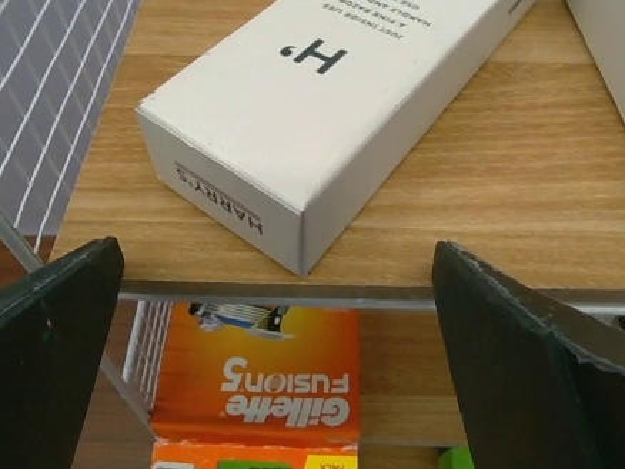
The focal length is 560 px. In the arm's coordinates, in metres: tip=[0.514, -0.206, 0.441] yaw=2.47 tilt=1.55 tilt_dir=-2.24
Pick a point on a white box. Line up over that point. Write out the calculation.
White box: pixel (278, 131)
Spot straight below the gripper: (275, 256)
Error right in the image ≈ 0.001 m
Error up in the image ≈ 0.019 m
Image right, in the arm's axes = (cos(yaw), sin(yaw)) = (cos(2.47), sin(2.47)) = (-0.783, 0.622)
Image up, in the arm's axes = (-sin(yaw), cos(yaw)) = (-0.622, -0.783)
Move = error right × image right + error up × image up = 0.001 × (-0.783, 0.622) + 0.019 × (-0.622, -0.783) = (-0.013, -0.014) m
Goal = tip + move = (0.514, -0.206) + (-0.013, -0.014) = (0.501, -0.220) m
Length of the move = √((-0.013)² + (-0.014)²) = 0.019 m
Lined up before the move (within 0.02 m)? 0.019 < 0.02, so yes
